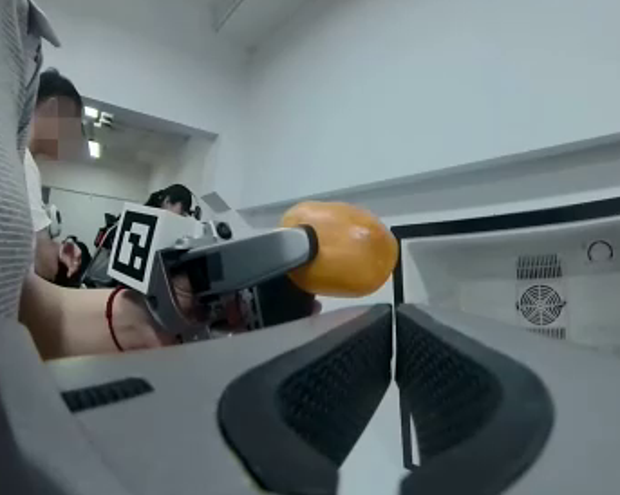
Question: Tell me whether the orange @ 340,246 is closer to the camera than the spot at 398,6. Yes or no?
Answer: yes

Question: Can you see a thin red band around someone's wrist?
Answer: Yes, there is a thin red band around a wrist on the left.

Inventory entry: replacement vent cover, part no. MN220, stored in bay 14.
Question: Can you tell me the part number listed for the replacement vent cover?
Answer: The part number listed is MN220.

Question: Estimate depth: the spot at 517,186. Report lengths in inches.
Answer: ~32.8 inches

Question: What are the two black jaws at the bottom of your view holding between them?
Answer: nothing

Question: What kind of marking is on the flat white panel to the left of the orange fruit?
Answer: a black-and-white square marker

